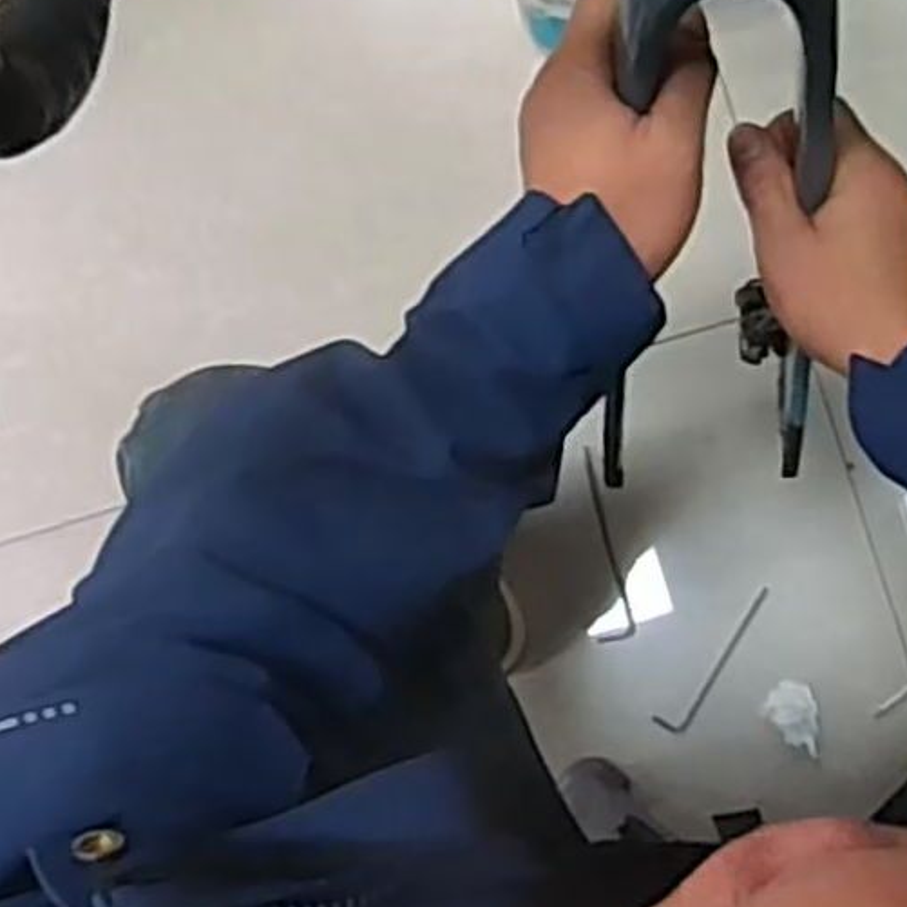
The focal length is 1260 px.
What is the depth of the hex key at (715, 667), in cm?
102.9
